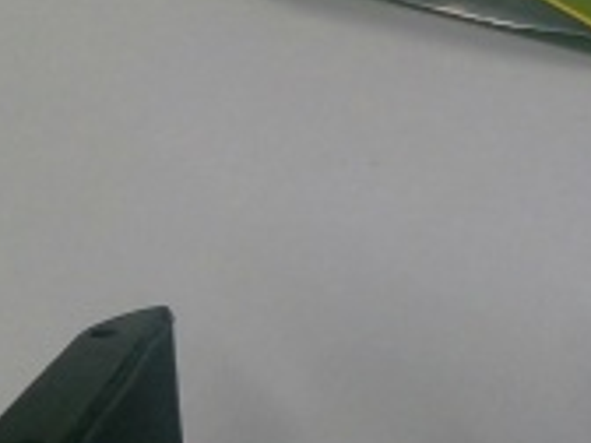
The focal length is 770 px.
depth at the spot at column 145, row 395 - 84 mm
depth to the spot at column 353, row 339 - 143 mm
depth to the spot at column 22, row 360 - 149 mm
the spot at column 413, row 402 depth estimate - 133 mm
